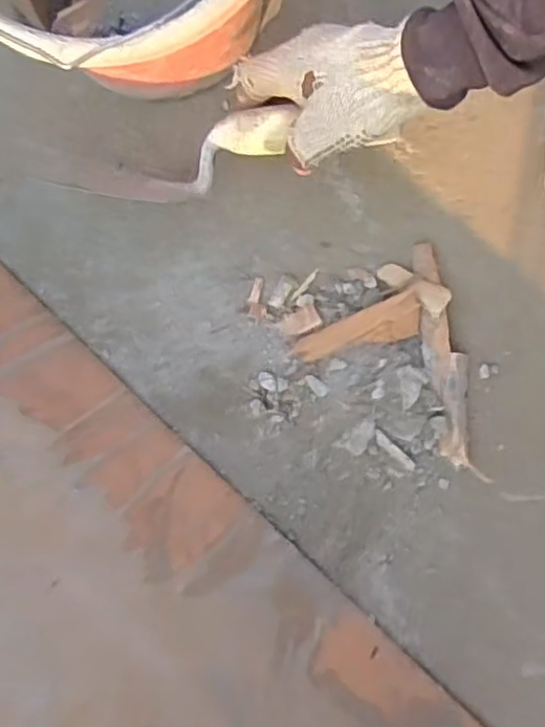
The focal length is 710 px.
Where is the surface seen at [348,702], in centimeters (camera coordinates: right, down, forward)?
(4.9, 20.5, 45.0)

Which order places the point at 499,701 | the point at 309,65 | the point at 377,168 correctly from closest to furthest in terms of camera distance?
1. the point at 309,65
2. the point at 499,701
3. the point at 377,168

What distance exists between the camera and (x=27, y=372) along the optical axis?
493 mm

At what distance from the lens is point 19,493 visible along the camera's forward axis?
432 mm

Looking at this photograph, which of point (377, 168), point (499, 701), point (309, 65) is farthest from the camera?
point (377, 168)

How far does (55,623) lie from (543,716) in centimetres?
33.1

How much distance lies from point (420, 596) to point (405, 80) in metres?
0.346

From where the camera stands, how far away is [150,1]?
52.8cm

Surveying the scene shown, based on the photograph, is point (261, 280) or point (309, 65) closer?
point (309, 65)

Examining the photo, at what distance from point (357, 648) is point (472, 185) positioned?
0.348m

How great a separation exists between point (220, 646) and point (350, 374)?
190 mm

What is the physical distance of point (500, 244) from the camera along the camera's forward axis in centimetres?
53.0

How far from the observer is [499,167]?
542 mm

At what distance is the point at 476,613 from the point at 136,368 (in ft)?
0.979

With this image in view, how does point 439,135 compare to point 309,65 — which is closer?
point 309,65

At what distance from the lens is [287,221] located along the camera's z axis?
0.546 m

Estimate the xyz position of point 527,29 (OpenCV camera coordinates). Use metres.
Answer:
(0.142, -0.186, 0.367)

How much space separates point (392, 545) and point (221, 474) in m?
0.131

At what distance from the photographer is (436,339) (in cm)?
50.8

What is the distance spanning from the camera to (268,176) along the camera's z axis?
21.62 inches

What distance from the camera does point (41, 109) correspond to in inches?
22.13

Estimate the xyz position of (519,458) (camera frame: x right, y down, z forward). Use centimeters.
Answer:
(18.2, 6.7, 51.2)

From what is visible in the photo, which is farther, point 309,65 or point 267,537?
point 267,537
